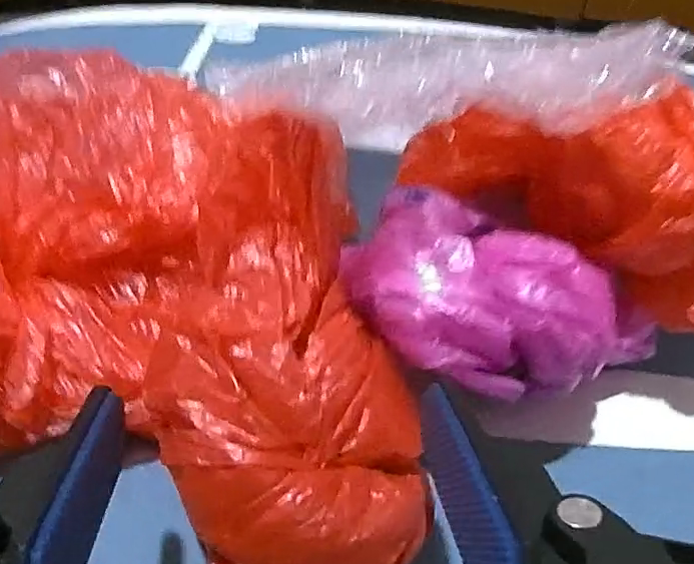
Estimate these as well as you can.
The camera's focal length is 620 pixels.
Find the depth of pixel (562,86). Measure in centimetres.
Pixel (562,86) sits about 14.4 centimetres away.
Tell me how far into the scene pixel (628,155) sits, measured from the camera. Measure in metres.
The camera is 0.149 metres from pixel (628,155).
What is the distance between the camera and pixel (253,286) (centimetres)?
Close to 13.9 centimetres.
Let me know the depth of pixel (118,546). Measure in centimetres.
Pixel (118,546) sits about 14.6 centimetres away.
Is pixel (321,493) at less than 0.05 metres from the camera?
No.
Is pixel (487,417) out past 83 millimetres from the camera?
Yes.
